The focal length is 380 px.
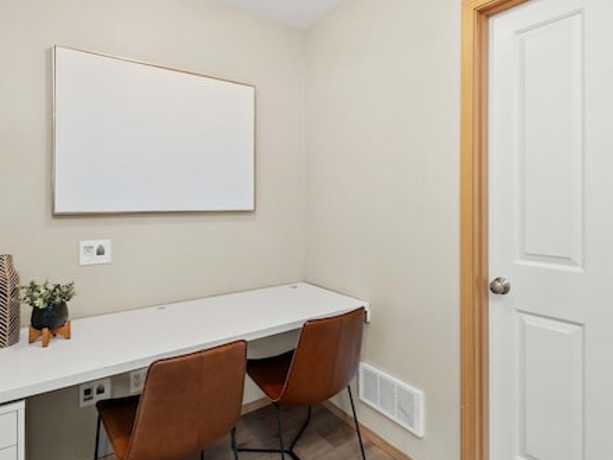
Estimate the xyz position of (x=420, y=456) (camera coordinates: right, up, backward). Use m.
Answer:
(0.53, -1.04, -1.80)

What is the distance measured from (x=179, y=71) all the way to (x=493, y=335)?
196 centimetres

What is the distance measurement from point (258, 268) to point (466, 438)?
1.38m

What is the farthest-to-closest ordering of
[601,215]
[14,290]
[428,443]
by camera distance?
[428,443]
[14,290]
[601,215]

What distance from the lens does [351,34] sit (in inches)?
81.5

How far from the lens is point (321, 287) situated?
7.86 feet

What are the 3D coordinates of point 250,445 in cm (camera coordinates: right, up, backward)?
(-29, -111, -204)

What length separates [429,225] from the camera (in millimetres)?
1696

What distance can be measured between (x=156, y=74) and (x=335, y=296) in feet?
5.01

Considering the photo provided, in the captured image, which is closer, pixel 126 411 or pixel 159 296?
pixel 126 411

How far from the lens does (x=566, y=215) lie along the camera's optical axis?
1.30 metres

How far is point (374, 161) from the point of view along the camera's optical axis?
198cm

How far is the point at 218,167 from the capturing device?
2140 mm

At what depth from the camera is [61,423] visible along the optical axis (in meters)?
1.80

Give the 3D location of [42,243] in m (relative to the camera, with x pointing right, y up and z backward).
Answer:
(-1.18, -0.05, -1.72)

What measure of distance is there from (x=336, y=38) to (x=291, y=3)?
32cm

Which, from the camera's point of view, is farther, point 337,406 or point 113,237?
point 337,406

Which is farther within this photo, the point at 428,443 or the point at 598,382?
the point at 428,443

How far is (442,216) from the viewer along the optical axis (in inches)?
64.4

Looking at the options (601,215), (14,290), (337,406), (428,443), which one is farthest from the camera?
(337,406)

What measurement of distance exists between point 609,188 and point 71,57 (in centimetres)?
220

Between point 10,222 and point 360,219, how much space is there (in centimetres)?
163

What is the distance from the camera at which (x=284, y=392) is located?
5.18 feet
